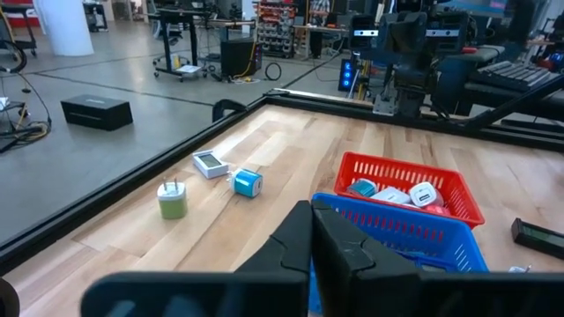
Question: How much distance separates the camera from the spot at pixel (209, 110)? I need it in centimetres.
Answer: 316 cm

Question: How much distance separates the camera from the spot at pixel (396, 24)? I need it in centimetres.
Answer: 45 cm

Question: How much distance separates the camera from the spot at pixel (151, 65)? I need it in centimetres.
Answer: 478 cm

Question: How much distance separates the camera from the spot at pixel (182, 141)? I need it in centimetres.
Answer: 50 cm

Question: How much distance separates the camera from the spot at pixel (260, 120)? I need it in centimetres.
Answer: 66 cm

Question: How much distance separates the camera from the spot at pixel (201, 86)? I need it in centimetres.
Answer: 392 cm

